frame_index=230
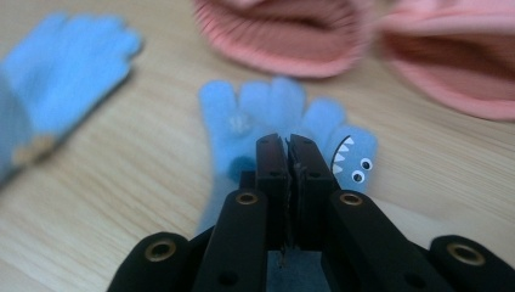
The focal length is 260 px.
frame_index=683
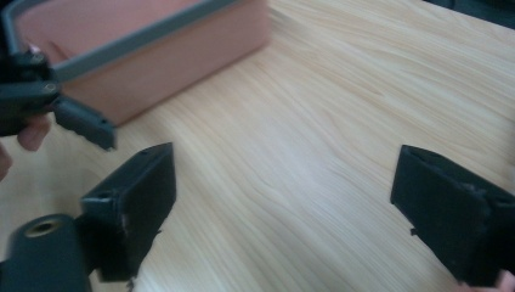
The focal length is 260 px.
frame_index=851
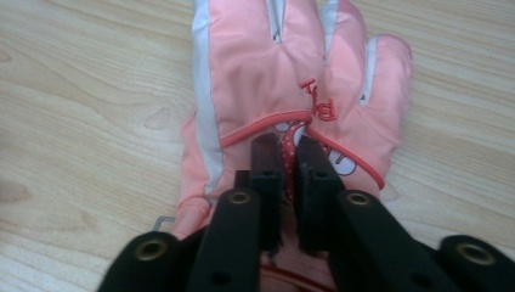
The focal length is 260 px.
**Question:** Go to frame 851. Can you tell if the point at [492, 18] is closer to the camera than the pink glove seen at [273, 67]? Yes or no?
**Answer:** No.

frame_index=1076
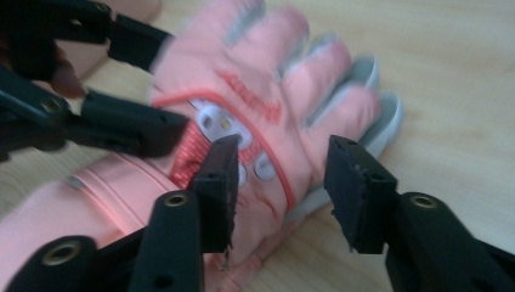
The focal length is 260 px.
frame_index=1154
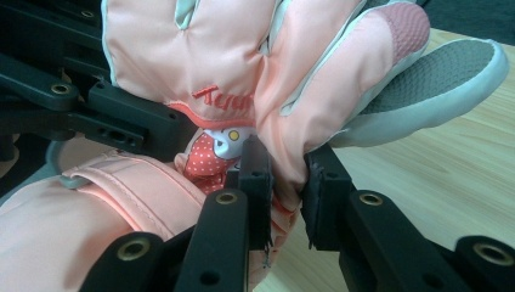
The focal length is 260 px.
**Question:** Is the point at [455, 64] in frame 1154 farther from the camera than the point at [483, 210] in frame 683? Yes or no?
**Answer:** Yes.

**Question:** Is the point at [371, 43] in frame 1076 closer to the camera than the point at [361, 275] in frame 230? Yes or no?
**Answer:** No.

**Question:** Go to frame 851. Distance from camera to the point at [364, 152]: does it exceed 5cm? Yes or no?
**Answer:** Yes.

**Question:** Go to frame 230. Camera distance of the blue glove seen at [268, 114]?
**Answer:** 12.3cm.

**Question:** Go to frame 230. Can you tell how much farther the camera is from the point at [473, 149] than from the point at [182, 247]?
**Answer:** 7.5cm.

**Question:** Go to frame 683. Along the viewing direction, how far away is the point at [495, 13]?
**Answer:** 127.3cm.

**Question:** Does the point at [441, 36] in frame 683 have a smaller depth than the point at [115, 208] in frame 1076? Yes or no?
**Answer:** No.

